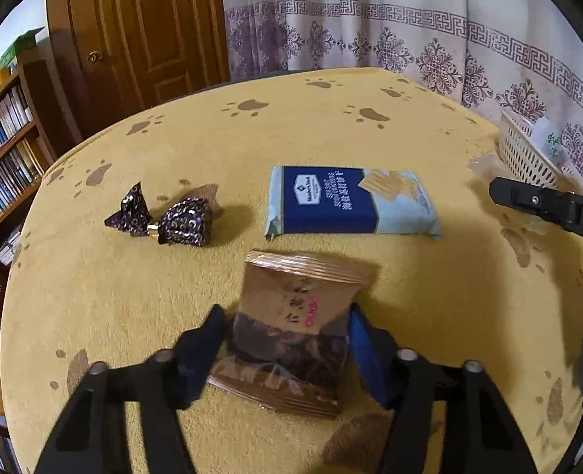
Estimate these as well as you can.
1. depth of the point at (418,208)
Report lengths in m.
0.150 m
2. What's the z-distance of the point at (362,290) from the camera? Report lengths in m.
0.131 m
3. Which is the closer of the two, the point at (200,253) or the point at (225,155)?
the point at (200,253)
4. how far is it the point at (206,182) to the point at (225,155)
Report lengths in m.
0.041 m
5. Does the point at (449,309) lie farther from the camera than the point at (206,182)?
no
